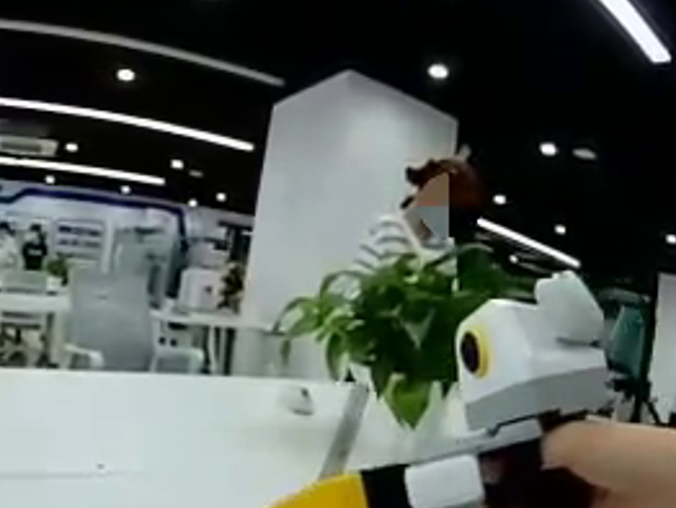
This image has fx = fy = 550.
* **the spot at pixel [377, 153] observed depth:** 3.47 m.
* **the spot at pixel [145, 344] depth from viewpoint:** 2.34 m.
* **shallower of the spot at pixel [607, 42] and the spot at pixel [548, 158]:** The spot at pixel [607, 42].
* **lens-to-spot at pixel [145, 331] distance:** 2.36 m.
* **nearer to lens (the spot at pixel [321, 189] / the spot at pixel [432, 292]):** The spot at pixel [432, 292].
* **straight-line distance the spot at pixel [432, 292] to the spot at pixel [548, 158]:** 3.83 m.
